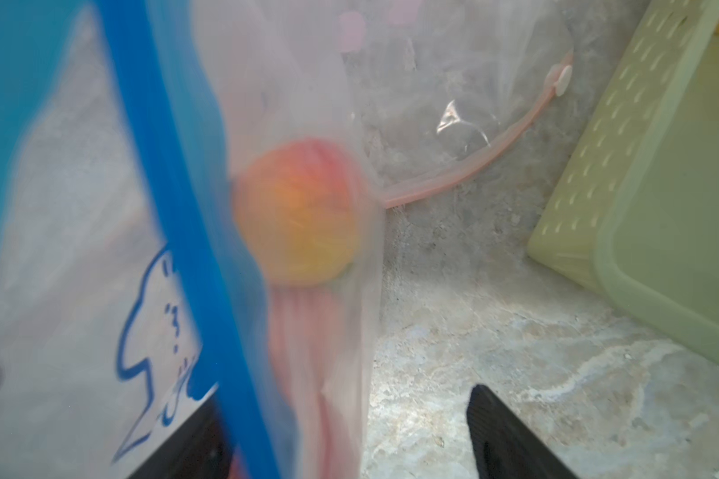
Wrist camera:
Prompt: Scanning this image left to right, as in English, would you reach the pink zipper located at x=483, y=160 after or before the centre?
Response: after

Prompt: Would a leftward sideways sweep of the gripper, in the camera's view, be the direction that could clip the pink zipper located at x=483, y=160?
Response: no

